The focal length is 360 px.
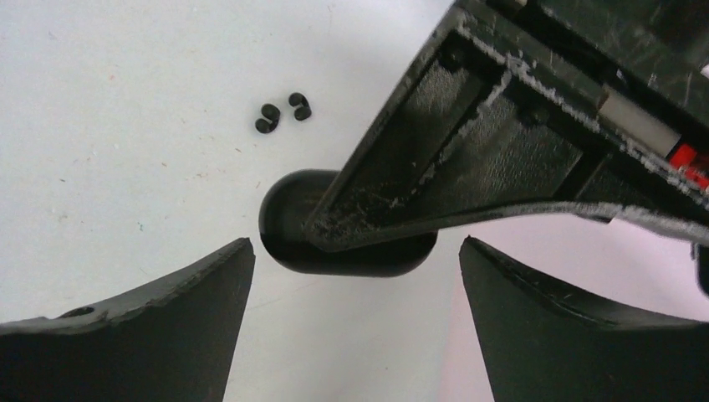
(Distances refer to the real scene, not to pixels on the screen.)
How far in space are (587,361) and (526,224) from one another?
613mm

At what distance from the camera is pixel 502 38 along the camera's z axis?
0.09 m

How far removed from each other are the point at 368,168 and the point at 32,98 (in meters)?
0.22

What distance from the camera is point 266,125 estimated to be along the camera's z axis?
31.9 cm

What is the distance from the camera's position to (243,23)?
29.6 centimetres

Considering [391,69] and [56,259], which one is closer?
[56,259]

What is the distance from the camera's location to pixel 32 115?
0.681ft

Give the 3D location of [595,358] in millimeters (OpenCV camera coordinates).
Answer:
(43, 28, 65)

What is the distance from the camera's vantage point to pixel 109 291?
0.820ft

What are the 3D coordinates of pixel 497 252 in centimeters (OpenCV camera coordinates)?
(4.7, 1.7, 12.2)

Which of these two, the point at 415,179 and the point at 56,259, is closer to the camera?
the point at 415,179

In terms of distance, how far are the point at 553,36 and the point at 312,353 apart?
403mm

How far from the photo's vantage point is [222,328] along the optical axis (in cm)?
11.4

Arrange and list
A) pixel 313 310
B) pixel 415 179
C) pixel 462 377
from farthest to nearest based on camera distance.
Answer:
pixel 462 377 → pixel 313 310 → pixel 415 179

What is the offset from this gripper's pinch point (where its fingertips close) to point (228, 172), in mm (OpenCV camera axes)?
(-109, -43, 157)

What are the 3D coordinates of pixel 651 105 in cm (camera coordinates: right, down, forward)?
(8.2, -2.7, 10.0)

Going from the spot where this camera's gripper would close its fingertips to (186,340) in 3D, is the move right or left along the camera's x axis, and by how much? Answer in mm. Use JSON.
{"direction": "left", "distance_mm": 43}

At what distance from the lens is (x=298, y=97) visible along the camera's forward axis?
340 mm

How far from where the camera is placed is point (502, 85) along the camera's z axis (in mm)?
100

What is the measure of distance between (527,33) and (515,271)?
0.211ft

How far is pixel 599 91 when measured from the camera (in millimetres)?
93

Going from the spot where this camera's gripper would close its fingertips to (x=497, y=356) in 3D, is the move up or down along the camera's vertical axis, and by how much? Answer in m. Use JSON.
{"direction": "down", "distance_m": 0.030}

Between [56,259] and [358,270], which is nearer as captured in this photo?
[358,270]

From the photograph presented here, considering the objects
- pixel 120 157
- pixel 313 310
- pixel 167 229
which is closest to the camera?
pixel 120 157

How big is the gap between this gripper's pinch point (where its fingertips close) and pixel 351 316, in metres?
0.34

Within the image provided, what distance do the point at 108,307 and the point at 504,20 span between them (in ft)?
0.38

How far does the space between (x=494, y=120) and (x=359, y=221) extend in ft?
0.17
